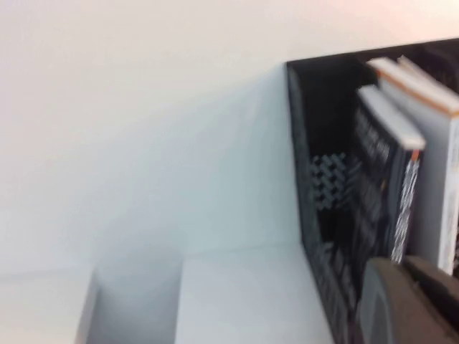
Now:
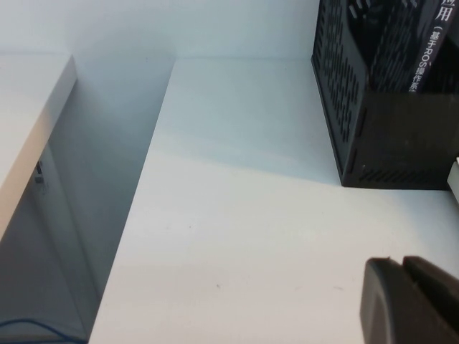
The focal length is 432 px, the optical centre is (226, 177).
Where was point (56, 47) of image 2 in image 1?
[80, 265]
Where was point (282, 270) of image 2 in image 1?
out of view
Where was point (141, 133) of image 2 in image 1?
[160, 321]
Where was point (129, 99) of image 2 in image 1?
[146, 295]
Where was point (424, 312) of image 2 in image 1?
on the gripper
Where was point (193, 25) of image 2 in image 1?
[196, 230]
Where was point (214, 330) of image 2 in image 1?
out of view
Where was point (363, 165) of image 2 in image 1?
out of view
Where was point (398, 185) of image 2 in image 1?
out of view
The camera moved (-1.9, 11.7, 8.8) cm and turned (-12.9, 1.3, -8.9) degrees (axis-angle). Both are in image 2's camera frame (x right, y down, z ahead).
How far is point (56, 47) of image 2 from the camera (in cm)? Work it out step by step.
In image 1: (80, 265)
Lens distortion: small
Without the rotation = (80, 265) rotated by (12.9, -1.3, 8.9) degrees = (67, 143)
Shift in y = 143 − 47 = 96 px
Pixels from centre = 143 − 177 = -34 px
Depth = (focal length × move down − pixels from centre × move ahead) / shift = (432 × 11.7 − (-34) × 8.8) / 96 = (5054.4 − (-299.2)) / 96 = 5353.6 / 96 = 55.8 cm
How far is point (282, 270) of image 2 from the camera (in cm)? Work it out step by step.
In image 1: out of view, so can't triangulate
Depth by eye ≈ 30.5 cm
